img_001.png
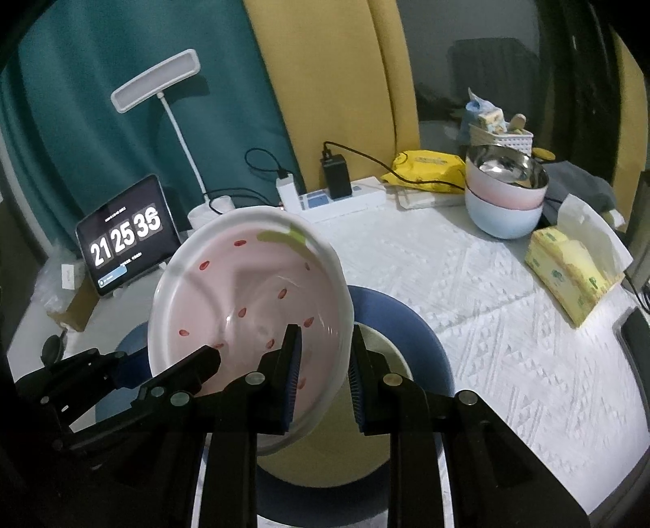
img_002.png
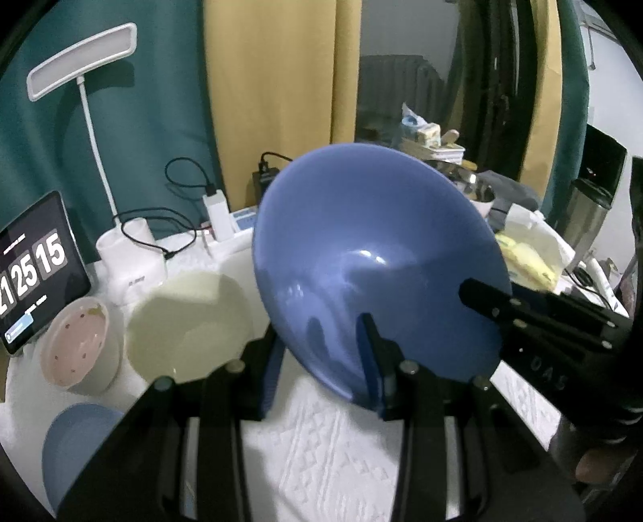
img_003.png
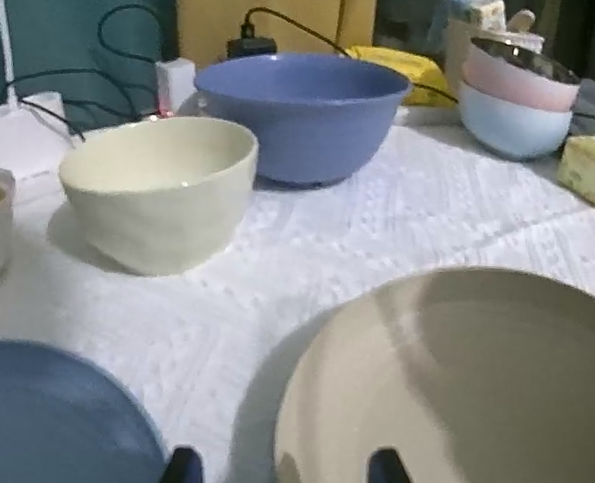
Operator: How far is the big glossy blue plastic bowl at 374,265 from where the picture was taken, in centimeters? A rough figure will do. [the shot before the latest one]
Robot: 19 centimetres
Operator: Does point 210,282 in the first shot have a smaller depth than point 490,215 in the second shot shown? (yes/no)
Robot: Yes
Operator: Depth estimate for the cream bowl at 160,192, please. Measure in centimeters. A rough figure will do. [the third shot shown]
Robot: 23 centimetres
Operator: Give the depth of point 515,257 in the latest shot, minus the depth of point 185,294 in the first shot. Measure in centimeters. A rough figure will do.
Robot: 16 centimetres
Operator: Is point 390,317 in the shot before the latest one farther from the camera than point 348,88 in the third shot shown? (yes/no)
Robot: No
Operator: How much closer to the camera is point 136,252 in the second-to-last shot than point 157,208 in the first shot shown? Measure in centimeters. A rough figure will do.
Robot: 13 centimetres
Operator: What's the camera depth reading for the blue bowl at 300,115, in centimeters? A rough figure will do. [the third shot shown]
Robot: 30 centimetres
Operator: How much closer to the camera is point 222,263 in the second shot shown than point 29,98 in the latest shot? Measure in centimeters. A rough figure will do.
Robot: 7 centimetres
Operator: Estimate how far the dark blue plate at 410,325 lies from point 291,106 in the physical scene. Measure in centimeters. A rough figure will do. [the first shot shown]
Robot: 37 centimetres
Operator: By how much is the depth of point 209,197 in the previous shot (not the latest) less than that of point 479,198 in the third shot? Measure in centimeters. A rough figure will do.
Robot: 7 centimetres
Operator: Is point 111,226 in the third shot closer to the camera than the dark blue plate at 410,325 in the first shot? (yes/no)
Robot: No
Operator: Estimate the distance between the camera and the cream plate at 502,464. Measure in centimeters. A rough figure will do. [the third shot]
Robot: 17 centimetres
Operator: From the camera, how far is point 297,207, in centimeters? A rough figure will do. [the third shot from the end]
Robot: 40 centimetres
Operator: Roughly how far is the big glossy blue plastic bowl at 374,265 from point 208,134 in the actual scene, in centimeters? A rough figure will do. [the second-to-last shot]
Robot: 33 centimetres
